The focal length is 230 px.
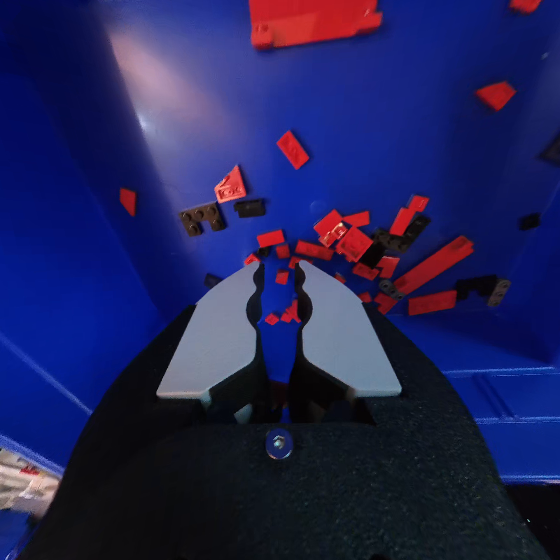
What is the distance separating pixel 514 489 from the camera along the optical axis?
0.425 metres

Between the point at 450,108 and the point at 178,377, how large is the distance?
0.157m

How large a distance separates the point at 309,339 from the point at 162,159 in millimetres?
120

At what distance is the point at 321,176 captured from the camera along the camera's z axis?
12.8 centimetres

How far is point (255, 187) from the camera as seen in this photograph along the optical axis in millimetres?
132

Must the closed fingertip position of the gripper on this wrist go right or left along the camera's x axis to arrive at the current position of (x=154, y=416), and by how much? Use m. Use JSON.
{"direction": "left", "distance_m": 0.031}

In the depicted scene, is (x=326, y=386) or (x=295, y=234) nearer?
(x=326, y=386)

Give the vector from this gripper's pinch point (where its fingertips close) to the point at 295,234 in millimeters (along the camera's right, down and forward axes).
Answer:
(10, -19, 3)

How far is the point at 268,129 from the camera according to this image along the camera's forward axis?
0.379 feet

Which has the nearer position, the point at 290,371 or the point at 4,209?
the point at 4,209

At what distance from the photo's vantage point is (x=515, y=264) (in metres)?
0.153

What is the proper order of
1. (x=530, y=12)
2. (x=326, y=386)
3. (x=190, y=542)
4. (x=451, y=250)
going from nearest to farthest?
1. (x=190, y=542)
2. (x=326, y=386)
3. (x=530, y=12)
4. (x=451, y=250)

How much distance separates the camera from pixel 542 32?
0.093m

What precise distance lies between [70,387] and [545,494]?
704 millimetres

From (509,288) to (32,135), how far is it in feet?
0.945

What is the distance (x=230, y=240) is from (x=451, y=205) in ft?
0.432

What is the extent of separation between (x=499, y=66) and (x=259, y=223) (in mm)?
127

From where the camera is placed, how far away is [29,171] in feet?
0.362

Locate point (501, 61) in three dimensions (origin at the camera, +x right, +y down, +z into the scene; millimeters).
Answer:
(92, -91, 98)

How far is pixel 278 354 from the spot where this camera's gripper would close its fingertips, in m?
0.066

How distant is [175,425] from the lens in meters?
0.057

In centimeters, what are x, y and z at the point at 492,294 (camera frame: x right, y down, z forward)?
(14.8, 1.0, 16.4)

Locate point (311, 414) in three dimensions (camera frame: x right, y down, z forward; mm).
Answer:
(17, 72, 126)

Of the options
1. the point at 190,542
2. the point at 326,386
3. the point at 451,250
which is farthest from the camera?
the point at 451,250

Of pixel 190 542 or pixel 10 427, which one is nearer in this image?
pixel 190 542

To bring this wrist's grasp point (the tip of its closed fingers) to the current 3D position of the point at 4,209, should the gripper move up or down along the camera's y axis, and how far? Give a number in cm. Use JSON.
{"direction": "up", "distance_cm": 2.1}

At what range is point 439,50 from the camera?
0.318 feet
